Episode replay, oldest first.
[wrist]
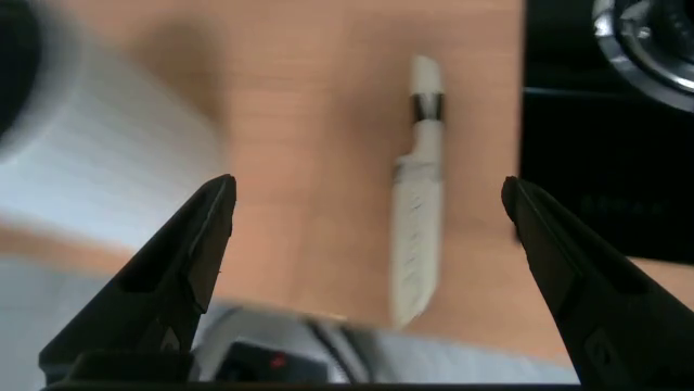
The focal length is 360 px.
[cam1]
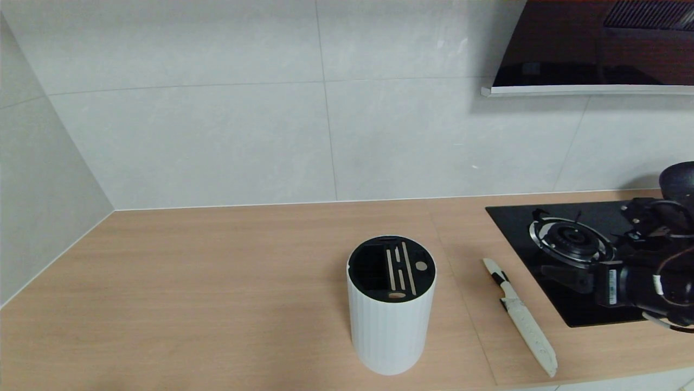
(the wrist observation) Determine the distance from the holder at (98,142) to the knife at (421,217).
25.8 cm
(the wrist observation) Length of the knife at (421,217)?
26.2 cm
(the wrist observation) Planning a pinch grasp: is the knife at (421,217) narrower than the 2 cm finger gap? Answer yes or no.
No
